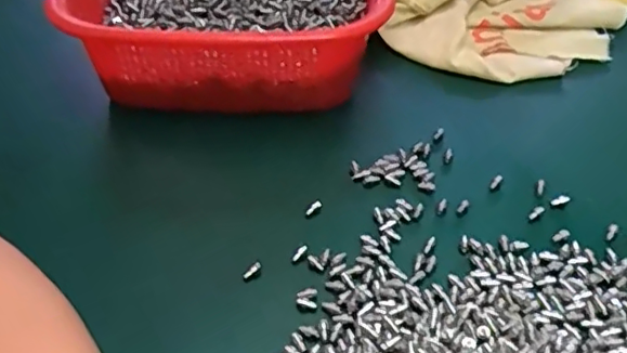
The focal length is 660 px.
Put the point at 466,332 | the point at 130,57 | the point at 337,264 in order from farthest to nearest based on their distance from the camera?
the point at 130,57
the point at 337,264
the point at 466,332

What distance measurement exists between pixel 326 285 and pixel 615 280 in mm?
141

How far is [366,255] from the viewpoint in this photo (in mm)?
335

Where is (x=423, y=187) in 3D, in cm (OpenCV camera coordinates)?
(6.3, 0.6, 37.1)

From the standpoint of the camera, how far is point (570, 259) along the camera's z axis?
1.089 feet

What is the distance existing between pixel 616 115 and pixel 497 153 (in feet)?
0.30

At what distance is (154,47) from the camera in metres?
0.36

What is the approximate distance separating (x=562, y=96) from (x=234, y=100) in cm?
21.8

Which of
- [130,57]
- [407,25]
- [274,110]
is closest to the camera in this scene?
[130,57]

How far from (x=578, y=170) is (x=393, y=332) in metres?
0.16

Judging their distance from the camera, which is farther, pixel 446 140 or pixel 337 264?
pixel 446 140

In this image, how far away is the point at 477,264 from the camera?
330 mm

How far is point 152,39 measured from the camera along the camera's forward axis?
0.35 metres

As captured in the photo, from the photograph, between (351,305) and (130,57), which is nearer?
(351,305)

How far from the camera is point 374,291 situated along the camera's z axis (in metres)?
0.32

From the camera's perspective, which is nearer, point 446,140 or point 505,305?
point 505,305

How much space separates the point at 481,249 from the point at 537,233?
0.04 m

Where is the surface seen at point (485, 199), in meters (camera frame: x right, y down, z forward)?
(0.096, 0.013, 0.366)

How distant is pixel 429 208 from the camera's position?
0.36 meters

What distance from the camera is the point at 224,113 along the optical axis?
1.360 feet

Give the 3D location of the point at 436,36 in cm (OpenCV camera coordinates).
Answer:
(8.7, -9.9, 45.9)

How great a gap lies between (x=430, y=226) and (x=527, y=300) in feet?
0.21

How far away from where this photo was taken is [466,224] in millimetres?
354
